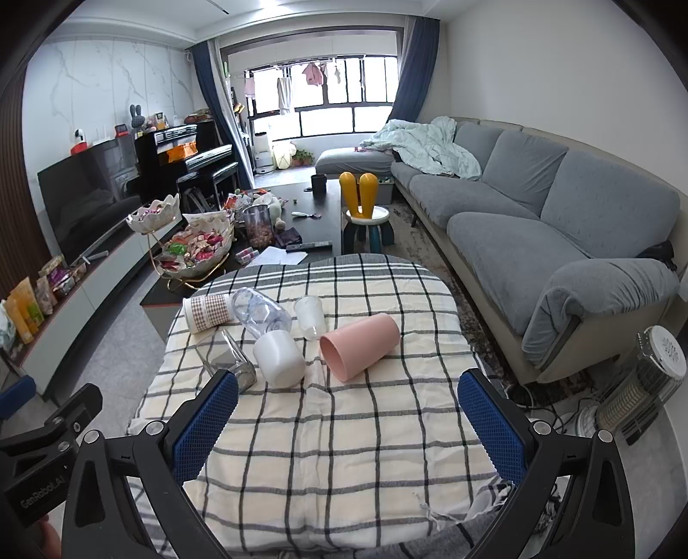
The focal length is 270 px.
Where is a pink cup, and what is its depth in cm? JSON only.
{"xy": [352, 348], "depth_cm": 35.3}
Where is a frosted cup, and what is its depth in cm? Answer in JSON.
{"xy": [309, 307], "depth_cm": 45.0}
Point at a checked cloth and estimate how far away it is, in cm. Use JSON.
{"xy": [321, 465], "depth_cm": 28.0}
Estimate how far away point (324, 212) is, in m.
1.180
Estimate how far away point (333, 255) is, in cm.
84.6
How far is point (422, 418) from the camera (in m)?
0.323
